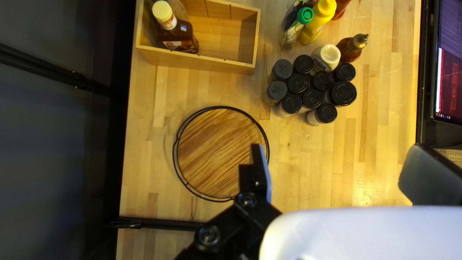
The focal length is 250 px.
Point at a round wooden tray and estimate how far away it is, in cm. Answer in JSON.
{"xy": [217, 133], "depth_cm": 64.8}
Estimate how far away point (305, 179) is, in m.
0.667
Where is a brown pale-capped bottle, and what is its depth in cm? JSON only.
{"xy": [350, 45], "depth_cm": 53.6}
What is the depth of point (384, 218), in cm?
7.7
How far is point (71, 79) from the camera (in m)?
0.676
